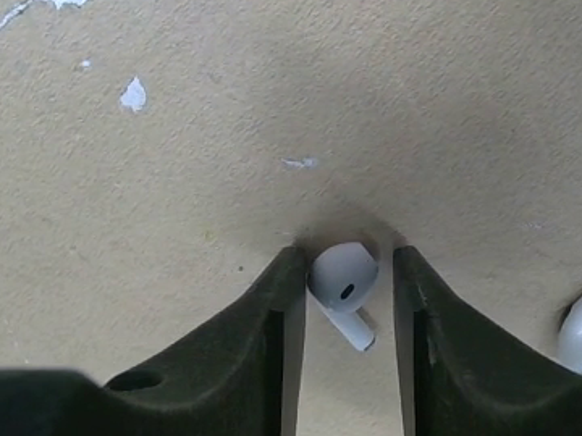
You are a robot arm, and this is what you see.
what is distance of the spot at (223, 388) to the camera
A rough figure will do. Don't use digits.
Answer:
seven centimetres
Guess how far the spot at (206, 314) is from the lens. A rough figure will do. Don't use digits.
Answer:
seventeen centimetres
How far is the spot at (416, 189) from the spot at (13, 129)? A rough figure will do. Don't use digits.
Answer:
nine centimetres
